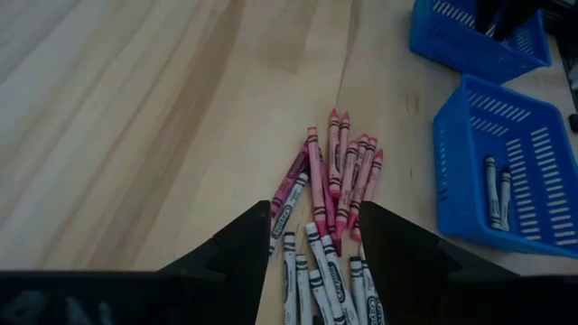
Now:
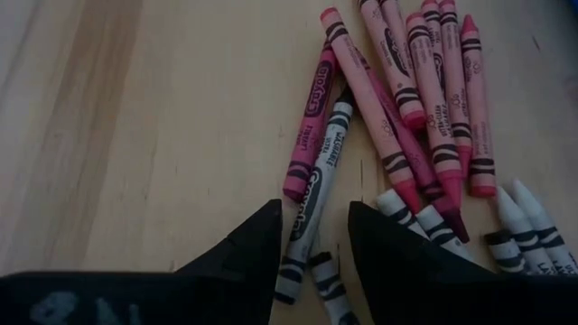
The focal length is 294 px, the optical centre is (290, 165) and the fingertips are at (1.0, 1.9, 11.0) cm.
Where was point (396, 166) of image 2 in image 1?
[319, 212]
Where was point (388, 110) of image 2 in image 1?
[324, 185]
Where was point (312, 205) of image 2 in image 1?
[285, 223]
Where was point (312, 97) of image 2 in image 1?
[292, 168]
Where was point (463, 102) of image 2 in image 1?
[361, 192]
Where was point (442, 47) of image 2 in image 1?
[362, 161]
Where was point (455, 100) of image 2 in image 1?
[357, 190]
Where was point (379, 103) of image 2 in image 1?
[321, 180]
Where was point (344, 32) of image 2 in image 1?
[315, 141]
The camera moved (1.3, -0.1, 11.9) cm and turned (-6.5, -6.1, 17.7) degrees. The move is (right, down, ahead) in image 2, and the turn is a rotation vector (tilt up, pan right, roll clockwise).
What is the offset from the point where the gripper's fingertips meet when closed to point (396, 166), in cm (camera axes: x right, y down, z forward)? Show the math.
Same point in image 1: (319, 212)
Lens distortion: small
With the camera's turn undone = (319, 212) rotated by (6.5, 6.1, -17.7) degrees = (358, 163)
Disparity in x = 358 − 396 = -38 px
Pixels from centre = 358 − 290 = 68 px
Depth = (focal length × move right − pixels from centre × move ahead) / disparity = (294 × 1.3 − 68 × 11.9) / (-38) = (382.2 − 809.2) / (-38) = -427 / (-38) = 11.2 cm
Right of the camera = (x − centre x) × depth / focal length = (396 − 290) × 11.2 / 294 = 4.0 cm
Down from the camera = (y − centre y) × depth / focal length = (166 − 165) × 11.2 / 294 = 0.0 cm
From the fingertips = (right, down, depth) − fingertips = (4.0, 0.0, 11.2) − (1.0, 1.9, 11.0) = (3.0, -1.9, 0.2) cm
If I closed now, would that point be between the fingertips? maybe
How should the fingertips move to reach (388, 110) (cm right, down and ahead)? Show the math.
Same point in image 1: (324, 185)
Lens distortion: small
With the camera's turn undone = (324, 185) rotated by (6.5, 6.1, -17.7) degrees = (355, 136)
Disparity in x = 355 − 388 = -33 px
Pixels from centre = 355 − 290 = 65 px
Depth = (focal length × move right − pixels from centre × move ahead) / disparity = (294 × 1.3 − 65 × 11.9) / (-33) = (382.2 − 773.5) / (-33) = -391.3 / (-33) = 11.9 cm
Right of the camera = (x − centre x) × depth / focal length = (388 − 290) × 11.9 / 294 = 4.0 cm
Down from the camera = (y − centre y) × depth / focal length = (110 − 165) × 11.9 / 294 = -2.2 cm
From the fingertips = (right, down, depth) − fingertips = (4.0, -2.2, 11.9) − (1.0, 1.9, 11.0) = (3.0, -4.1, 0.9) cm
If I closed now, would that point be between the fingertips? no
